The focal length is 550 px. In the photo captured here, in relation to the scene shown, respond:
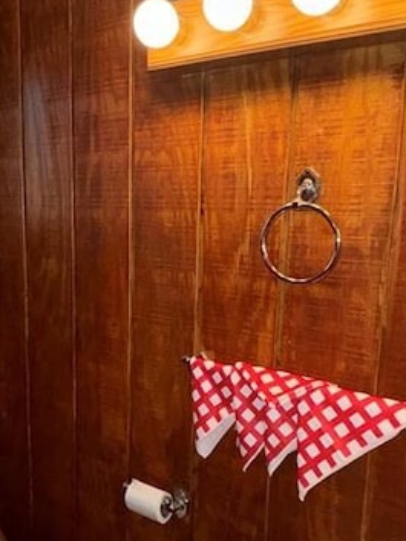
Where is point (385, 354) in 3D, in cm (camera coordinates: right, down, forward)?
(35, 17, 106)

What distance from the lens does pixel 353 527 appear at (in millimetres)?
1118

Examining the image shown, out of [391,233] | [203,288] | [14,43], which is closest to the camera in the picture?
[391,233]

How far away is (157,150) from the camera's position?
4.29ft

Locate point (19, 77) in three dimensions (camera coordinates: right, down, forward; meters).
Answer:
(-0.53, -0.54, 1.56)

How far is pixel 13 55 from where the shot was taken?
1.57 metres

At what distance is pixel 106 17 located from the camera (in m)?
1.38

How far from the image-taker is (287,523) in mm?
1200

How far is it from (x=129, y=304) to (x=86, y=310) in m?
0.16

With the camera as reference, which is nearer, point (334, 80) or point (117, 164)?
point (334, 80)

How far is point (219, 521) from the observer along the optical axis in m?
1.29

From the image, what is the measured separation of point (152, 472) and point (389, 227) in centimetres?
85

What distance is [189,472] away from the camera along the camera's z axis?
1330 millimetres

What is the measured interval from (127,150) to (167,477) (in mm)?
828

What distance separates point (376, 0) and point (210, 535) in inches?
46.6

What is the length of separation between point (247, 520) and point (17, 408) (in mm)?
831

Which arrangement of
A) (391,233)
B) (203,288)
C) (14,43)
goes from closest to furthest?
(391,233) < (203,288) < (14,43)

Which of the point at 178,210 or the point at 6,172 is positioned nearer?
the point at 178,210

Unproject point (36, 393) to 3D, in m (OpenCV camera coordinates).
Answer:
(-0.52, 0.38, 1.62)

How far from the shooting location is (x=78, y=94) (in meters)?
1.44

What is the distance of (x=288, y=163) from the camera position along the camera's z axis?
3.75ft

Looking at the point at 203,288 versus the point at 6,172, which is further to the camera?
the point at 6,172

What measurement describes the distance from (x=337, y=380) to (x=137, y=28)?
2.76 ft
